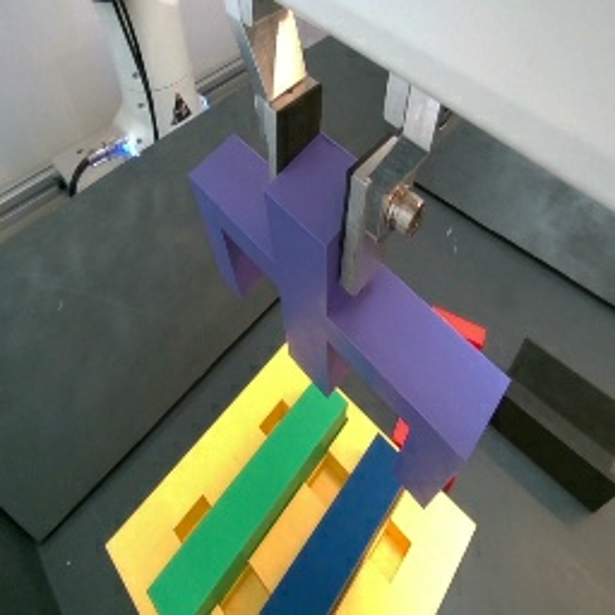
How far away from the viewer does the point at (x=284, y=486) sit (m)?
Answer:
0.319 metres
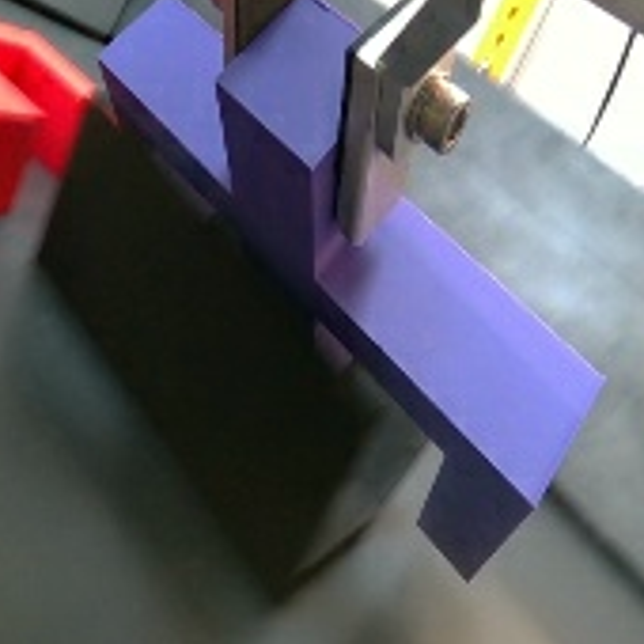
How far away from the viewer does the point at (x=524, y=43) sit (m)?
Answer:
0.544 metres
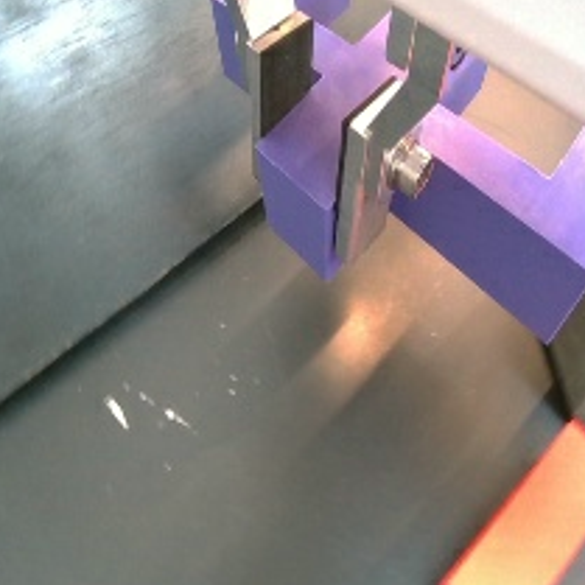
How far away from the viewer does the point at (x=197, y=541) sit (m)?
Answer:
0.182 metres
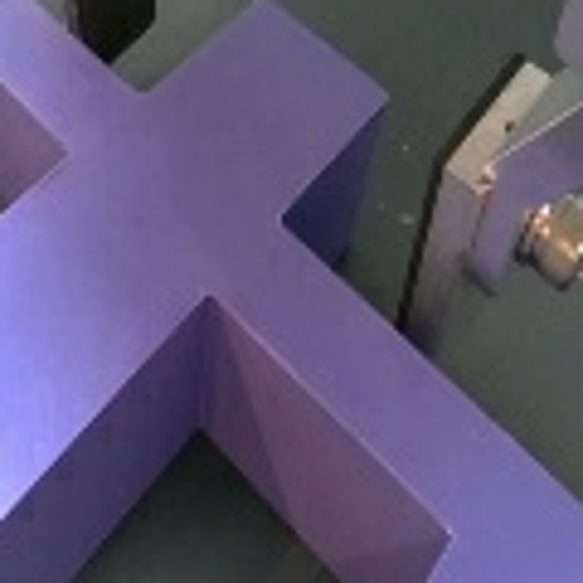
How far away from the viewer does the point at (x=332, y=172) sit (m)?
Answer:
0.133 metres
